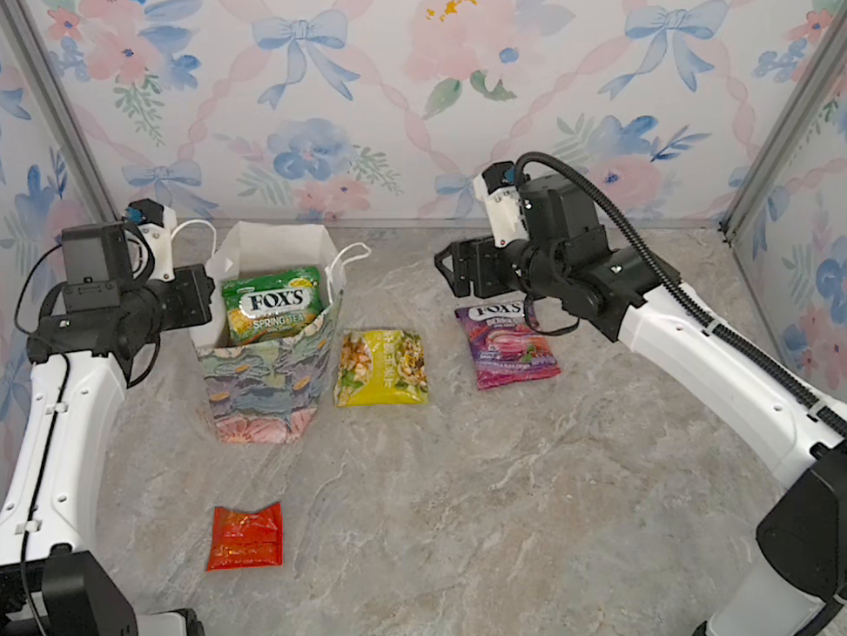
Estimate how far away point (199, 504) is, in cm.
89.3
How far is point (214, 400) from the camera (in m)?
0.84
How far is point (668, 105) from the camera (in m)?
1.08
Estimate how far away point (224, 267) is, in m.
0.87
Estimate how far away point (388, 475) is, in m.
0.92
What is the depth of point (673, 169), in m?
1.18
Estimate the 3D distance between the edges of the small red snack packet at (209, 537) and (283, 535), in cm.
9.5
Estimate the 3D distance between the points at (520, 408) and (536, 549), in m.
0.21
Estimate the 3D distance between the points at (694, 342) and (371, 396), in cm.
53.4
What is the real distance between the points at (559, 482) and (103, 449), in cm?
63.6
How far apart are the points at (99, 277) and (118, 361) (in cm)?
9.6
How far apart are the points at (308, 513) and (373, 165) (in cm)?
60.8
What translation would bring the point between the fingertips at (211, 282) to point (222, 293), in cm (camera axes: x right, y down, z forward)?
1.0, 1.3, 1.8
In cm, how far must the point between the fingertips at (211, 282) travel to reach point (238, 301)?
4.4
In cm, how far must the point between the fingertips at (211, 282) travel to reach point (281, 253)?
12.6
